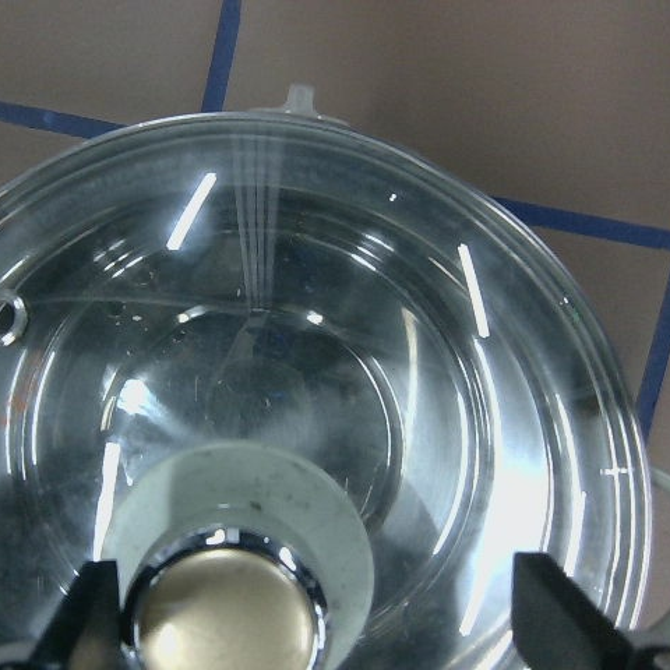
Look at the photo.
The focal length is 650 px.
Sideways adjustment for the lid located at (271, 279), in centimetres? left 1.0 cm
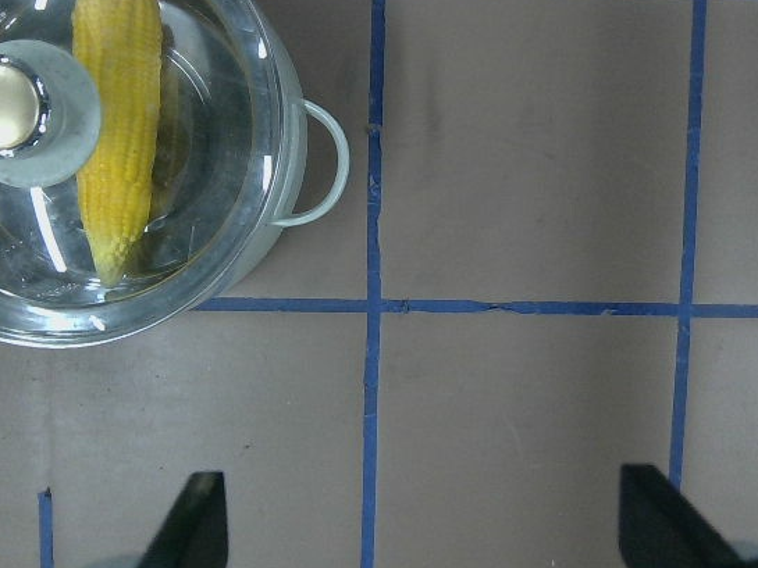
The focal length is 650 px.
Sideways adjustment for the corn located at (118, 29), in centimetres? left 16.0 cm
